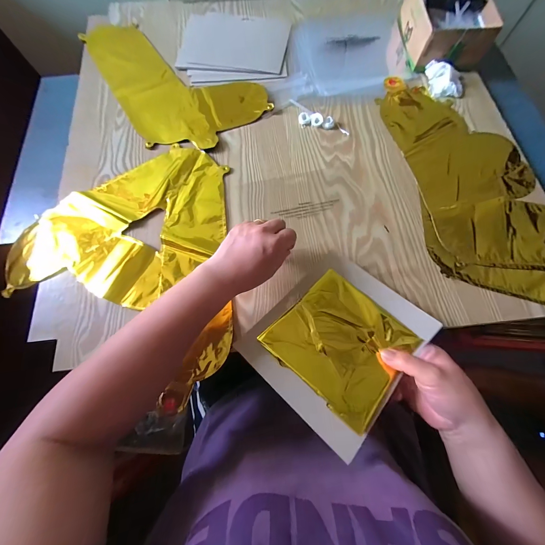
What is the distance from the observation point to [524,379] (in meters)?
0.609

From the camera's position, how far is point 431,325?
11.73 inches

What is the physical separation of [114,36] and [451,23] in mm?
702

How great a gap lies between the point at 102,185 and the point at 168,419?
692mm

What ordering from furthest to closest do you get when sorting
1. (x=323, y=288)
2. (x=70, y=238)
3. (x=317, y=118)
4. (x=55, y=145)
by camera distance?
(x=55, y=145) → (x=317, y=118) → (x=70, y=238) → (x=323, y=288)

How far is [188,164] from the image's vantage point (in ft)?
1.443

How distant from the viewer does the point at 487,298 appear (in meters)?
0.350

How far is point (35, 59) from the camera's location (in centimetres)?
76.6

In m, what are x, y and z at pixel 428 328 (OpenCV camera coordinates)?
(0.186, 0.066, 0.299)

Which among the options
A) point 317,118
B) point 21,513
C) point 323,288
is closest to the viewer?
point 21,513

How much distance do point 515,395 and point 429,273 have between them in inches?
22.17

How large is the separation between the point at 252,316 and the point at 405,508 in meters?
0.236

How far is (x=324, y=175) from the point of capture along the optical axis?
0.430 metres

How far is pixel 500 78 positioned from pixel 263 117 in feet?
1.645

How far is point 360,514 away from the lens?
18.5cm

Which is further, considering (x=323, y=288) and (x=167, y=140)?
(x=167, y=140)

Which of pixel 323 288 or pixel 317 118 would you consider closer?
pixel 323 288

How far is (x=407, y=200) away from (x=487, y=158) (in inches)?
6.65

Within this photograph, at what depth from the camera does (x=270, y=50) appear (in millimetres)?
538

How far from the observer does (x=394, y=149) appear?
0.446m

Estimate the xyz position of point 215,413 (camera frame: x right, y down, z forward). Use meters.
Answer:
(-0.093, 0.230, 0.409)

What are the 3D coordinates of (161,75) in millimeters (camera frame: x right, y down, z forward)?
(-230, -410, 522)

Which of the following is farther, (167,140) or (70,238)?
(167,140)
